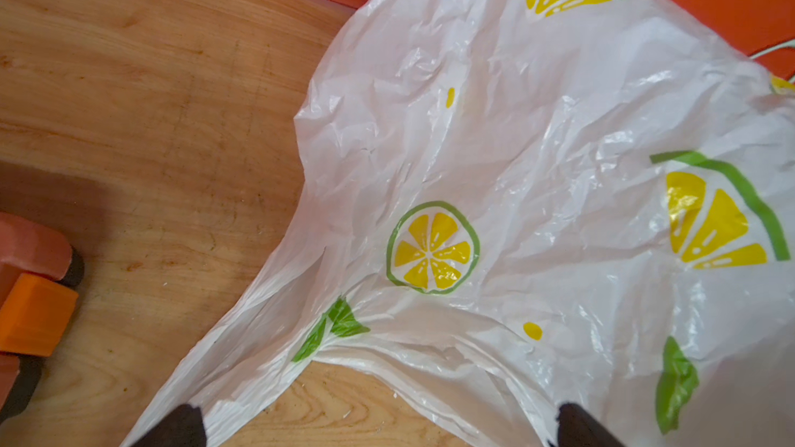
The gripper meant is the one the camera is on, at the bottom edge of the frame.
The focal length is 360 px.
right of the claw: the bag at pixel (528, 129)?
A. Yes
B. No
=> A
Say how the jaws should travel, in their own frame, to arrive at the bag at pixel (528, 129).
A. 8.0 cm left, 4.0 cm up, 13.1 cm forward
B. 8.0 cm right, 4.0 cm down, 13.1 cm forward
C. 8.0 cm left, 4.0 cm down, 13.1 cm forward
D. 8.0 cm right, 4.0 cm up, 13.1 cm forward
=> D
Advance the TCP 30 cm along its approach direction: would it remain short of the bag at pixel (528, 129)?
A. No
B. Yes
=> A
